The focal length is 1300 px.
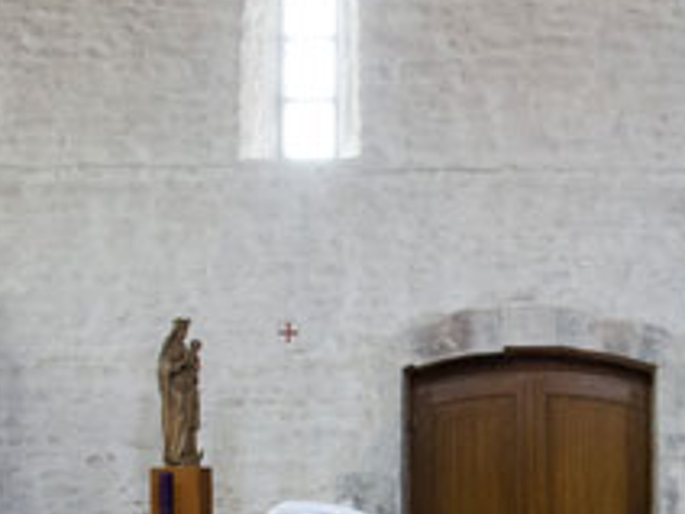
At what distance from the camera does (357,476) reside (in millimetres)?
8606

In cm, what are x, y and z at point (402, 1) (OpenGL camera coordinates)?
(41, 173, -896)

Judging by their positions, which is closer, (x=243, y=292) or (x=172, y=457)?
(x=172, y=457)

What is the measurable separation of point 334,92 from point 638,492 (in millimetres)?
3510

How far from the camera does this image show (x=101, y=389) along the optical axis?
874cm

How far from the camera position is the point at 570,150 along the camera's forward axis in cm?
884

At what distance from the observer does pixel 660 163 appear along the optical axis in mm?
8848

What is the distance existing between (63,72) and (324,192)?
1.97 meters

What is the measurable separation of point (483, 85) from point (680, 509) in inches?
124

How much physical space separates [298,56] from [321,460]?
2860mm

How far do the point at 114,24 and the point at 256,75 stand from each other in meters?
1.02

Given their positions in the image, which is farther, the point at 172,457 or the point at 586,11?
the point at 586,11

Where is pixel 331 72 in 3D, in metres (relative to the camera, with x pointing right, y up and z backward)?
(-0.08, 1.29, -9.26)

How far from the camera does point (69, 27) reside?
9.02 meters

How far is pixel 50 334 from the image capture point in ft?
28.8

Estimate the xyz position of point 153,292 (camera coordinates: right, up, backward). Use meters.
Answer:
(-1.28, -0.25, -8.79)

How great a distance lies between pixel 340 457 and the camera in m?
8.63

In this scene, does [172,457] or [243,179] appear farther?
[243,179]

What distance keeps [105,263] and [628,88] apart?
3.75 metres

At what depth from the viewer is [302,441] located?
28.4 ft

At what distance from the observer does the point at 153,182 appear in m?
8.87
